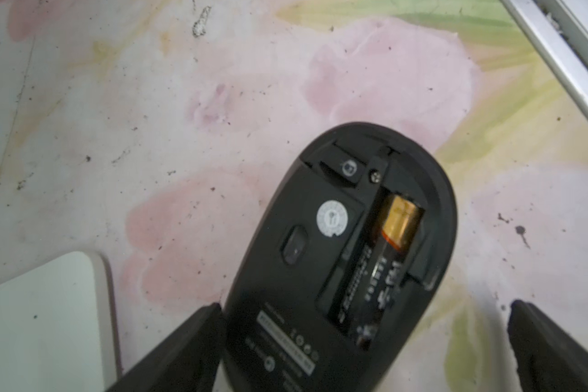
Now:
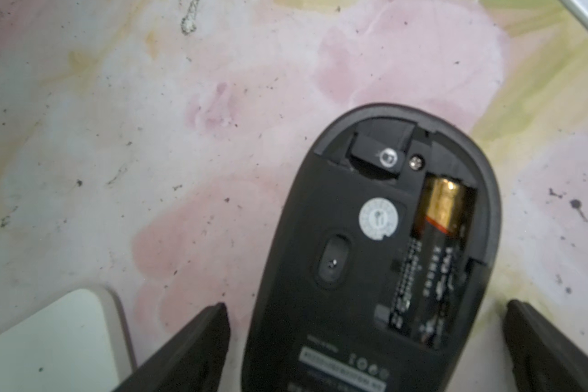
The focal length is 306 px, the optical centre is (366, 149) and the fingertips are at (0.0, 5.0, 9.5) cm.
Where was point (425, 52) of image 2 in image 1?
[403, 76]
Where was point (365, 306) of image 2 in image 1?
[309, 290]
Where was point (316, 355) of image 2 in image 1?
[268, 320]
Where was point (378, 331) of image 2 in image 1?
[316, 316]
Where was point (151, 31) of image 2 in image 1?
[166, 31]
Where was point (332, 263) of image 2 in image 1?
[293, 251]
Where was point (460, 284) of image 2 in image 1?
[394, 296]
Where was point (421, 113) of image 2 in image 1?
[394, 132]
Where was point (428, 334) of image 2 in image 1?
[365, 337]
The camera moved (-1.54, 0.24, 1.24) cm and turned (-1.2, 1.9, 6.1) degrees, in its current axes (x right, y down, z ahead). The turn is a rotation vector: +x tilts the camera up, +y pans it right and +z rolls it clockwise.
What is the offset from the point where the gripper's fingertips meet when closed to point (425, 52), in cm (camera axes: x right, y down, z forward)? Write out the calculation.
Match in image 1: (403, 76)
Lens distortion: small
Corrected for the turn = (403, 76) rotated by (1.2, -1.9, -6.1) degrees = (385, 66)
Disparity in x = 385 - 425 = -40 px
Pixels from centre = 385 - 366 = 19 px
Depth = (focal length · move right - pixels from centre · move ahead) / disparity = (306 · (-1.54) - 19 · 1.24) / (-40) = (-471.24 - 23.56) / (-40) = -494.8 / (-40) = 12.4 cm
Right of the camera ≈ 2.4 cm
Down from the camera ≈ -3.7 cm
Offset = (right, down, depth) - fingertips = (2.4, -3.7, 12.4) - (0.0, 5.0, 9.5) = (2.4, -8.7, 2.9) cm
Between the fingers? no
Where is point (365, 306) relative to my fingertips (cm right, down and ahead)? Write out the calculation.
Match in image 1: (309, 290)
Lens distortion: small
Corrected for the turn = (309, 290) rotated by (1.2, -1.9, -6.1) degrees = (314, 289)
Disparity in x = 314 - 365 = -51 px
Pixels from centre = 314 - 366 = -52 px
Depth = (focal length · move right - pixels from centre · move ahead) / disparity = (306 · (-1.54) - (-52) · 1.24) / (-51) = (-471.24 - (-64.48)) / (-51) = -406.76 / (-51) = 8.0 cm
Right of the camera ≈ 0.0 cm
Down from the camera ≈ 3.8 cm
Offset = (right, down, depth) - fingertips = (0.0, 3.8, 8.0) - (0.0, 5.0, 9.5) = (0.0, -1.2, -1.5) cm
Between the fingers? maybe
